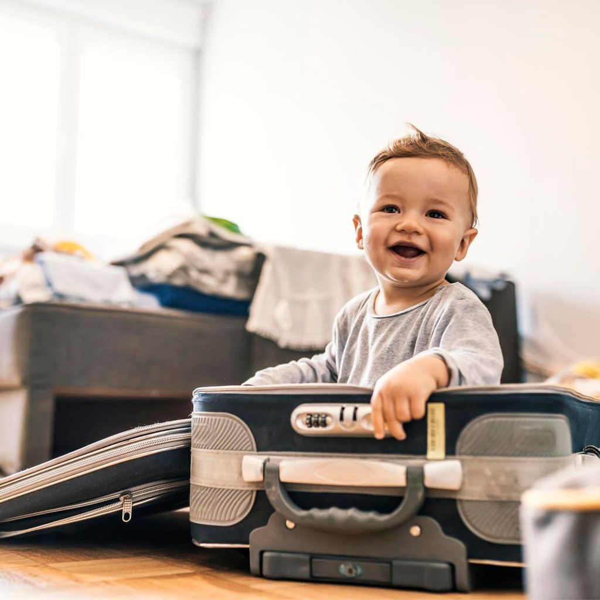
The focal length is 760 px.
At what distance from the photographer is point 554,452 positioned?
68 centimetres

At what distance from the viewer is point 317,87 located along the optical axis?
10.8 ft

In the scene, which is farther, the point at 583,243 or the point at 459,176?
the point at 583,243

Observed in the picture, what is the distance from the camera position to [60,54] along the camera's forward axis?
3744 millimetres

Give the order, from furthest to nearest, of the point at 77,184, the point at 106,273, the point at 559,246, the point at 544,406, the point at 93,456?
the point at 77,184
the point at 559,246
the point at 106,273
the point at 93,456
the point at 544,406

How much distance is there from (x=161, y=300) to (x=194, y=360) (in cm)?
18

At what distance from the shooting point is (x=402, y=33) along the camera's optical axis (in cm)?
285

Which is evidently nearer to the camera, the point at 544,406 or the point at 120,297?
the point at 544,406

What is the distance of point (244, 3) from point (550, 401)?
3.55 meters

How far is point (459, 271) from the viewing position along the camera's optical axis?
2256 mm

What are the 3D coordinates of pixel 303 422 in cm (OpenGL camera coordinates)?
(0, -12, -76)

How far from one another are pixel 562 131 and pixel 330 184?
1.10 meters

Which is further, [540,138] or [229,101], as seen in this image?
[229,101]

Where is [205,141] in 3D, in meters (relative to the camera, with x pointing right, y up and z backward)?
(-0.51, 0.86, -4.12)

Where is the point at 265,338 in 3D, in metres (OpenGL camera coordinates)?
(-0.09, -0.10, -2.04)

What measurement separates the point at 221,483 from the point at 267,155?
295 centimetres

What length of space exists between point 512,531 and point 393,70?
8.05 ft

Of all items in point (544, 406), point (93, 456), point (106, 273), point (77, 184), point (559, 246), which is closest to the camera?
point (544, 406)

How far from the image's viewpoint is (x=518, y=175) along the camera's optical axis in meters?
2.45

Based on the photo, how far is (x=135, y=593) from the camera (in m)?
0.69

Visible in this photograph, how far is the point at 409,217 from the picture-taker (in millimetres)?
907

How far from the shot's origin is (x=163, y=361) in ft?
6.32

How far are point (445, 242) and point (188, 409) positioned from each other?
1444 millimetres
